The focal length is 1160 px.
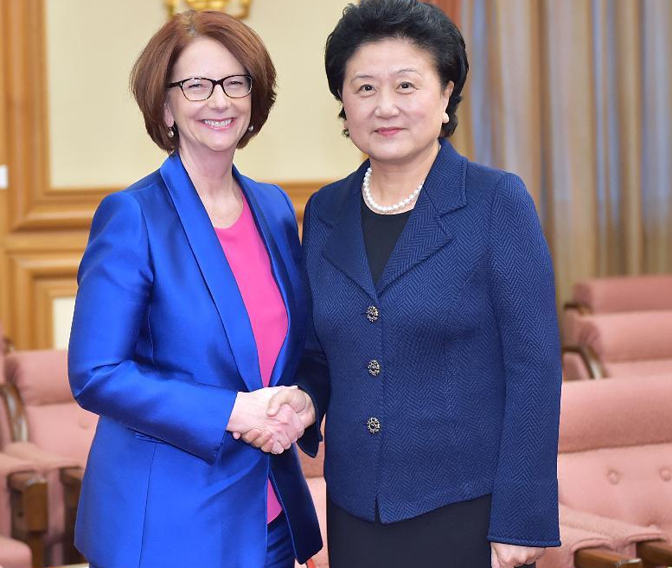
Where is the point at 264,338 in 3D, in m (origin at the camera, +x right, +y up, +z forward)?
(-0.13, -0.10, 2.03)

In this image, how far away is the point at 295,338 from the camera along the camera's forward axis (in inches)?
81.7

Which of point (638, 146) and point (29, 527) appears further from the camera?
point (638, 146)

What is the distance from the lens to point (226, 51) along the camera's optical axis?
2.05 m

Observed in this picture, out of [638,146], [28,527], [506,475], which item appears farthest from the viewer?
[638,146]

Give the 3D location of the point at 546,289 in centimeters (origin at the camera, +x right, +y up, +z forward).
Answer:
(34, -1, 187)

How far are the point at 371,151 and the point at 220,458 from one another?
58 centimetres

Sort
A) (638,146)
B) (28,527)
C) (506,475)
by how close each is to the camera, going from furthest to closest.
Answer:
(638,146)
(28,527)
(506,475)

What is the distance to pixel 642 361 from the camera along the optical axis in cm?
546

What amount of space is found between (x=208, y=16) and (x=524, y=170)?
5283mm

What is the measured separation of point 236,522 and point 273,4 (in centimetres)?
493

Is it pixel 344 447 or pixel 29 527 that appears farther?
pixel 29 527

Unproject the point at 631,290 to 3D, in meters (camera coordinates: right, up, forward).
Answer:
(1.60, -0.04, 6.26)

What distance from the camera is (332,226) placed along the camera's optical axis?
2.06 meters

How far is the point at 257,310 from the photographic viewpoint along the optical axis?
202cm

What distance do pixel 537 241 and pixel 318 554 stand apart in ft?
5.50

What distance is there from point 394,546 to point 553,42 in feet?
18.8

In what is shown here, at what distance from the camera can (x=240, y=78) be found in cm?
208

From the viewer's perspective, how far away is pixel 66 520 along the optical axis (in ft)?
13.5

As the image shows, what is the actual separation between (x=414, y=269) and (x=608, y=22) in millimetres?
5826

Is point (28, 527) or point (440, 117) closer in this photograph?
point (440, 117)

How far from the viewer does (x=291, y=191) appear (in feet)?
21.4

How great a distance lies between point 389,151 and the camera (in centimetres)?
193
